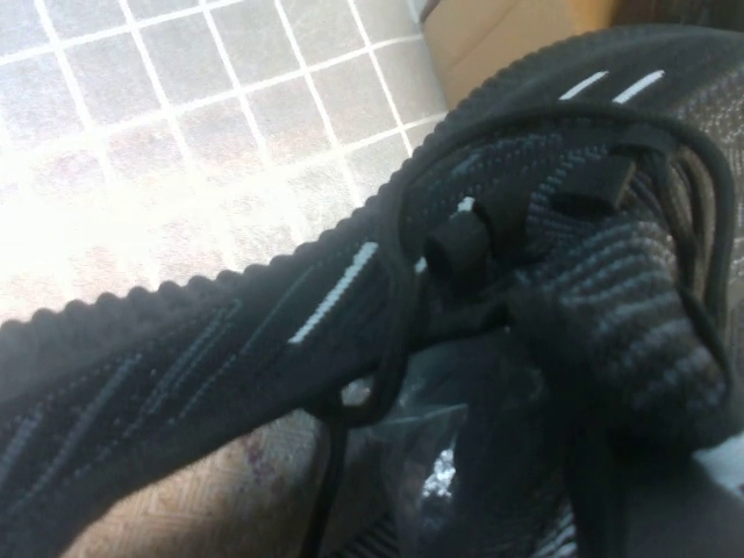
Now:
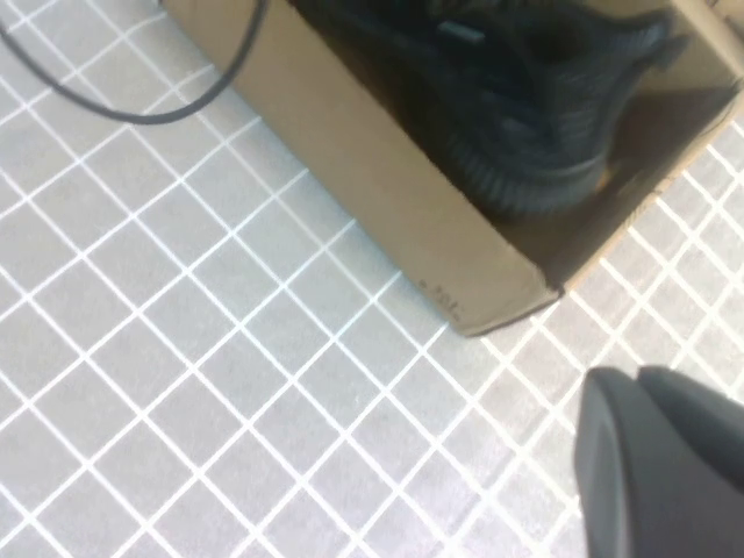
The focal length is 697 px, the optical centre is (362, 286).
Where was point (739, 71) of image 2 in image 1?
out of view
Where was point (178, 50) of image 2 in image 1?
[420, 81]
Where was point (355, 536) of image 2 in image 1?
out of view
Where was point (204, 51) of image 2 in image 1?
[447, 93]
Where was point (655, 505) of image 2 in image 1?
on the gripper
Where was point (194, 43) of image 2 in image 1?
[440, 79]
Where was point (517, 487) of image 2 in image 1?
out of view
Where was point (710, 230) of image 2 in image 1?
out of view
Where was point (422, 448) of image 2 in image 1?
out of view
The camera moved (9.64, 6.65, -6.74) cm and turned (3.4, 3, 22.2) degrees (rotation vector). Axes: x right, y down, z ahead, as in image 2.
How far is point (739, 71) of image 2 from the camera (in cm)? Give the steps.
In image 1: out of view, so can't triangulate
Depth by eye ≈ 44.1 cm
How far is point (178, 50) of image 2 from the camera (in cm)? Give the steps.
In image 1: (420, 81)
Lens distortion: small
Corrected for the turn = (420, 81) rotated by (-3.4, -3, -22.2) degrees = (311, 125)
Shift in x = 311 - 178 = 133 px
Pixels from centre = 311 - 362 = -51 px
Depth = (focal length * move right - pixels from centre * move ahead) / shift = (697 * 9.64 - (-51) * (-6.74)) / 133 = (6719.08 - 343.74) / 133 = 6375.34 / 133 = 47.9 cm
